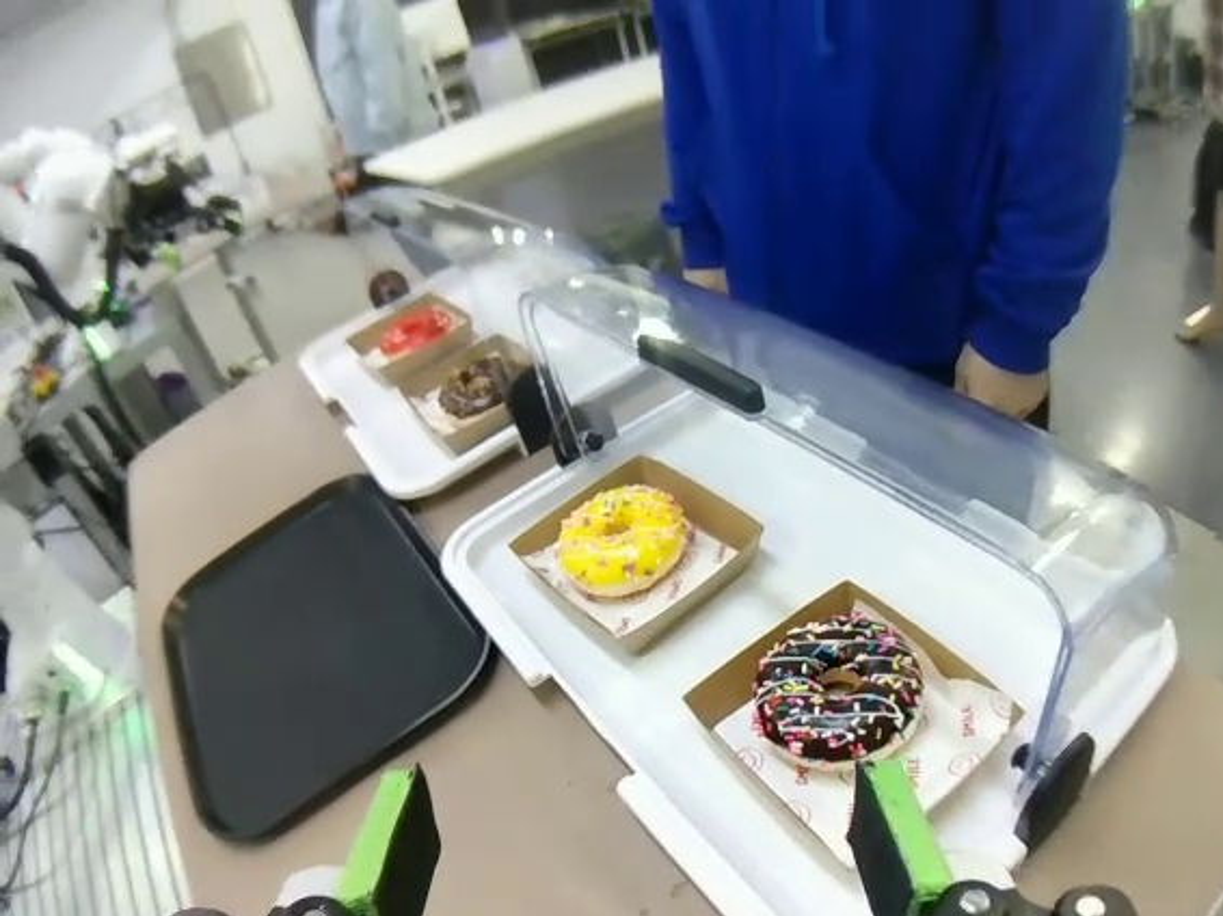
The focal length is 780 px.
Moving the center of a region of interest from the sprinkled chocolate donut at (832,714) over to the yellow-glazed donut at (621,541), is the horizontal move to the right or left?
left

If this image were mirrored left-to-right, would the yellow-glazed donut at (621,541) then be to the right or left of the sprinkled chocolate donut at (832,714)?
right

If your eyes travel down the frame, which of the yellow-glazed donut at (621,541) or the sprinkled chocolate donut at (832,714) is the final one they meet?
the sprinkled chocolate donut

